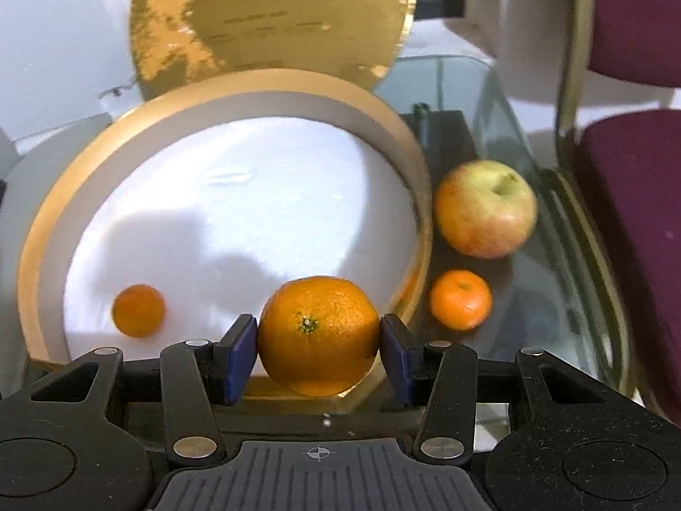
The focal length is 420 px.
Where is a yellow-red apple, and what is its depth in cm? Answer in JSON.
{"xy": [485, 209], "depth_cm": 29.2}
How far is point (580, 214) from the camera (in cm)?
39.2
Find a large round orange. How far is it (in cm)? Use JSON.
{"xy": [318, 335], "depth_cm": 13.2}
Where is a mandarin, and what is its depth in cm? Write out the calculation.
Location: (460, 300)
Edge pixels: (460, 269), (460, 331)
Size in pixels = 331 - 269 = 62 px
Real size ≈ 4.5 cm
Distance = focal length * real size / size in pixels = 420 * 4.5 / 62 = 30.5 cm
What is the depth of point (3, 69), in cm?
51.8
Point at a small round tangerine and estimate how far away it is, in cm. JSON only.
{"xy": [139, 310], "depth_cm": 30.4}
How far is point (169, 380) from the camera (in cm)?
7.9
